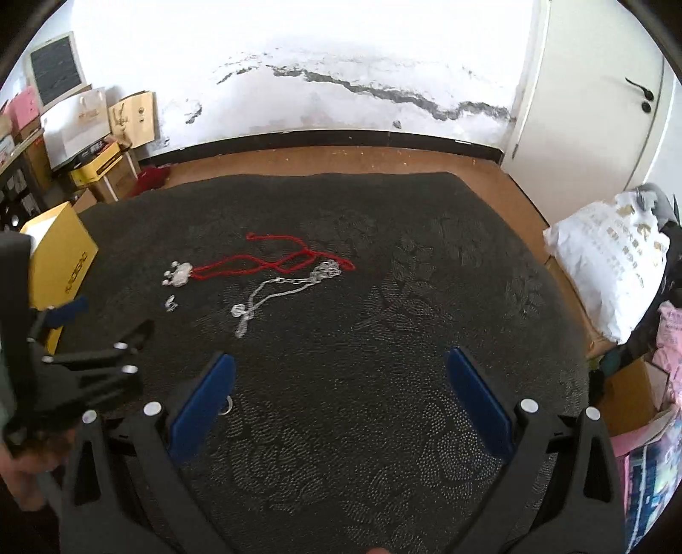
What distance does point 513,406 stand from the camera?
0.065 meters

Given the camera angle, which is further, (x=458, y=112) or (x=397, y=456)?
(x=458, y=112)

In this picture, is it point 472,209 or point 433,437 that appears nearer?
point 433,437

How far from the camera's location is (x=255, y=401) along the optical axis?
7.49 inches

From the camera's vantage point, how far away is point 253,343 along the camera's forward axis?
22.2 centimetres

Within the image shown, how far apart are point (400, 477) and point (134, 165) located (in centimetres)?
183.6

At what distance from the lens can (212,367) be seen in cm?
9.0

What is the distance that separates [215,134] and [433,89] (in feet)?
4.353

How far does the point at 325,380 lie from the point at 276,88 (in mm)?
1500

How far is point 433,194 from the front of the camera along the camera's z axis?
372 millimetres

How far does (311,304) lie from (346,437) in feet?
0.418

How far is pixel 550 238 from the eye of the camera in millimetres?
579

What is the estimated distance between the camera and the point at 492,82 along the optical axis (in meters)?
1.038

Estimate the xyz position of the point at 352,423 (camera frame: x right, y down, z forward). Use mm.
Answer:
(8, 113, 183)

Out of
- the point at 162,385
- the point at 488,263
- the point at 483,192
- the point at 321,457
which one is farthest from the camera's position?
the point at 483,192

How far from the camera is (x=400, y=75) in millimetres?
1086

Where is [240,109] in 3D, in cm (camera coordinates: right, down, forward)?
(-58.8, -98.0, 119.1)
